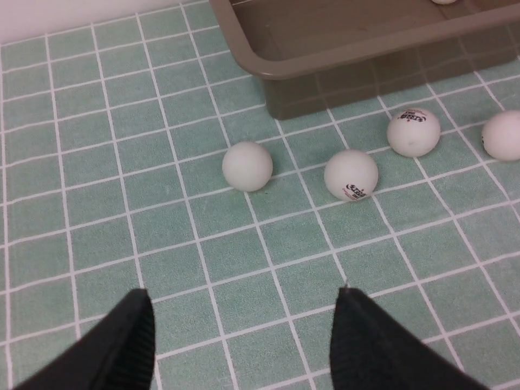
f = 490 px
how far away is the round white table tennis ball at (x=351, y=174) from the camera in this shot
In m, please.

0.362m.

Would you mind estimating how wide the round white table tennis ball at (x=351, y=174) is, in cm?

4.0cm.

